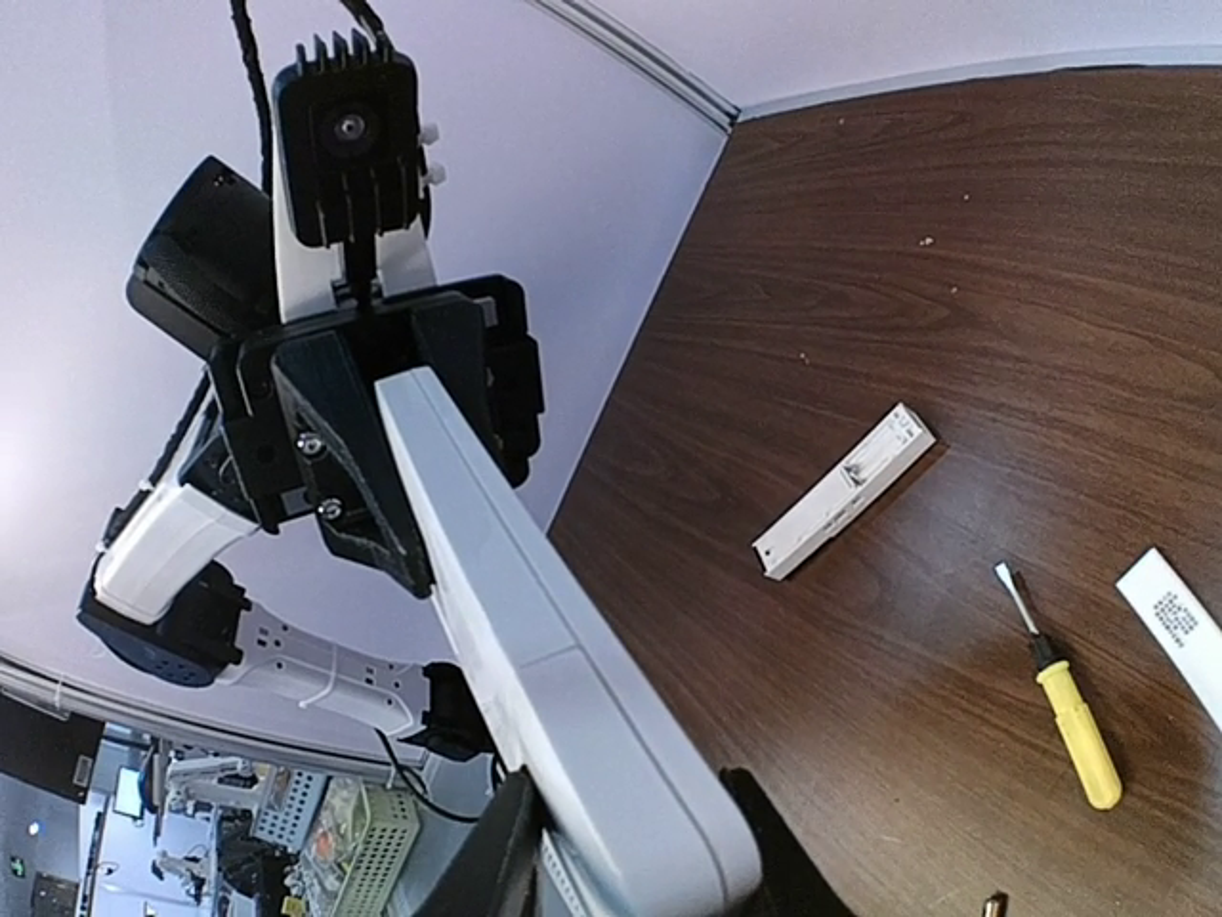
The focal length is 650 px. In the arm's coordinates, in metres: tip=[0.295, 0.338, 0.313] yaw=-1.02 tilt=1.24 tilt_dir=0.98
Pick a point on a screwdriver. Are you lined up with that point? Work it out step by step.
Screwdriver: pixel (1093, 763)
Spot straight below the gripper: (1083, 769)
Offset right in the image ≈ 0.006 m
Offset up in the image ≈ 0.002 m
Image right, in the arm's axes = (cos(yaw), sin(yaw)) = (cos(-1.02), sin(-1.02)) = (0.523, -0.852)
Image up, in the arm's axes = (-sin(yaw), cos(yaw)) = (0.852, 0.523)
Move = offset right · image right + offset up · image up = 0.006 · (0.523, -0.852) + 0.002 · (0.852, 0.523) = (0.005, -0.004) m
Target = tip + move = (0.295, 0.338) + (0.005, -0.004) = (0.300, 0.334) m
Length of the move = √(0.005² + (-0.004)²) = 0.006 m
Lined up (within 0.02 m)? 0.006 < 0.02, so yes
